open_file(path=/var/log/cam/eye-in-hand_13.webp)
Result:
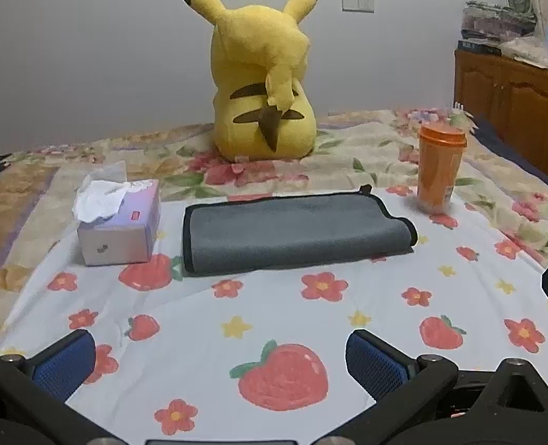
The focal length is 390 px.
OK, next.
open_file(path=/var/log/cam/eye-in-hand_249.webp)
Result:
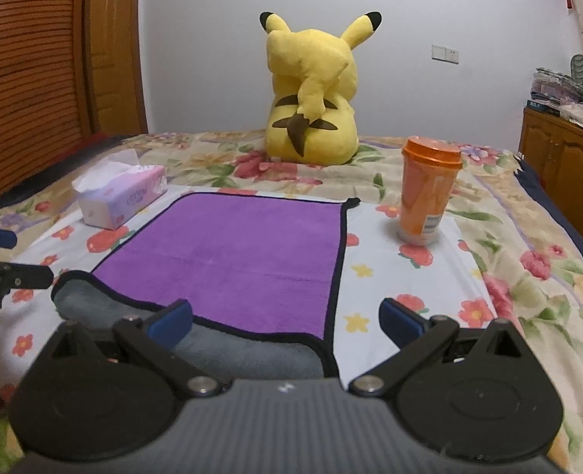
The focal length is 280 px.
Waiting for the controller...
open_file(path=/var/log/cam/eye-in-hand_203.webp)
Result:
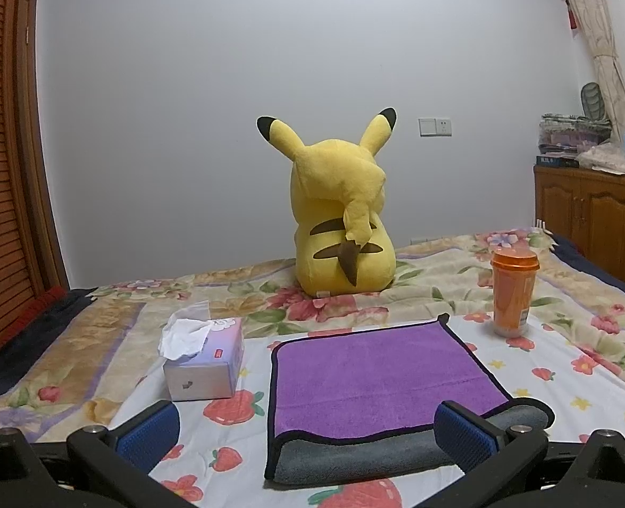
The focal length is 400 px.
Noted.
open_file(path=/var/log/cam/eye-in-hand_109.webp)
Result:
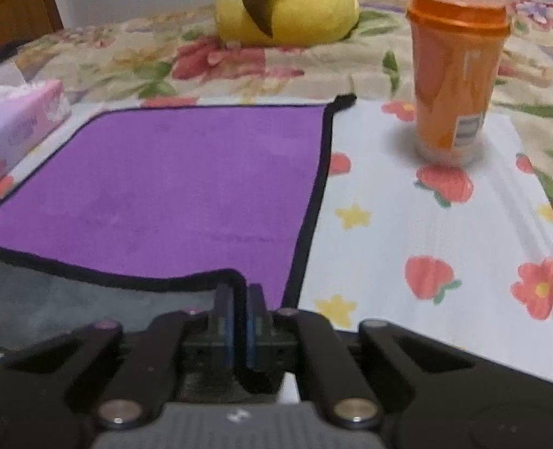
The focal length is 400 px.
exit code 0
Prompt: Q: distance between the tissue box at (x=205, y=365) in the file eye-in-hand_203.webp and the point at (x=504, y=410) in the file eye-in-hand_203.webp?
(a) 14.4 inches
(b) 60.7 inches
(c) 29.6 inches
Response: a

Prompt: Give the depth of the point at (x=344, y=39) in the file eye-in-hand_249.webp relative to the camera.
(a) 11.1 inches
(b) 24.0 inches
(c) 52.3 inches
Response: b

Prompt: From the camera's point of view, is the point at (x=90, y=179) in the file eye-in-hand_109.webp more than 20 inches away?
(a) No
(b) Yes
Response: a

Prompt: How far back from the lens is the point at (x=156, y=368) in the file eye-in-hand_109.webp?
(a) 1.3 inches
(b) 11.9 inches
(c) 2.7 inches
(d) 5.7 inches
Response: c

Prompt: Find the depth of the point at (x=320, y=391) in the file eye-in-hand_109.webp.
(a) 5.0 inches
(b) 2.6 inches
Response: b

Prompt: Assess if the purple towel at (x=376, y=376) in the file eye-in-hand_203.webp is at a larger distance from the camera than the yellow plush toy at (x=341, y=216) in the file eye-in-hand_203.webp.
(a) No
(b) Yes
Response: a

